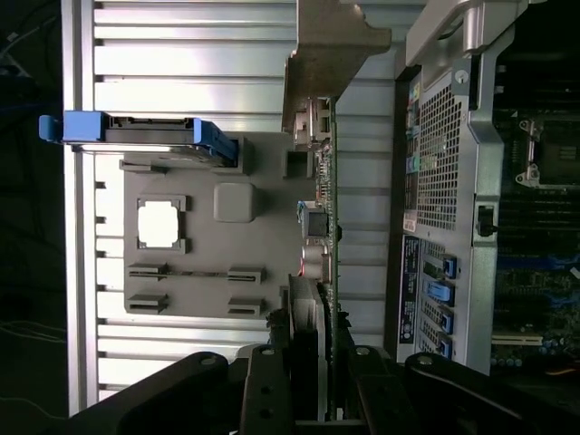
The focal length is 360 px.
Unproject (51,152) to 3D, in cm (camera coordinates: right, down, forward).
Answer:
(-85.7, -25.0, 127.2)

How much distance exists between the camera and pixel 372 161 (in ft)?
1.291

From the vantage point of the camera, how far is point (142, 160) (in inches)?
13.96

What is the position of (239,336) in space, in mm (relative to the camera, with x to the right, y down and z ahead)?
(-57, 133, 413)

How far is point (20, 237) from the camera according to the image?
1.302 metres

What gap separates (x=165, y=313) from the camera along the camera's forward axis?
40.7 cm

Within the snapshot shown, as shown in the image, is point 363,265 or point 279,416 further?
point 363,265

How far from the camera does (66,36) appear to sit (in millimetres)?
401

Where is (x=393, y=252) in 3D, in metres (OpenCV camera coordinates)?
(0.113, 0.033, 0.384)

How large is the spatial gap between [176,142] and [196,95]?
0.576 feet

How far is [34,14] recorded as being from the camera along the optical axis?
126.2cm

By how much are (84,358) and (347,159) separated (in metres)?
0.388

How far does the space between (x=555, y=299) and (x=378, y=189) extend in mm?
221

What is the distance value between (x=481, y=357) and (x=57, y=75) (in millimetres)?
1530

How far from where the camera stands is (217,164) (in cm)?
34.2

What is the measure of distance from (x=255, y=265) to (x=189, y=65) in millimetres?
236

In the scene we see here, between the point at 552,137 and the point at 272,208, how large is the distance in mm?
302

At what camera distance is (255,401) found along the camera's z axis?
0.080 meters

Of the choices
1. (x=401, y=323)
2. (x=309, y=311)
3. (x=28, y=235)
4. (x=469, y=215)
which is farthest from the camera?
(x=28, y=235)

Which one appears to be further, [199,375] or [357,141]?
[357,141]

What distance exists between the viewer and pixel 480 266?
0.755 ft

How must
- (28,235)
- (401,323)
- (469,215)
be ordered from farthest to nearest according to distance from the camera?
(28,235)
(401,323)
(469,215)
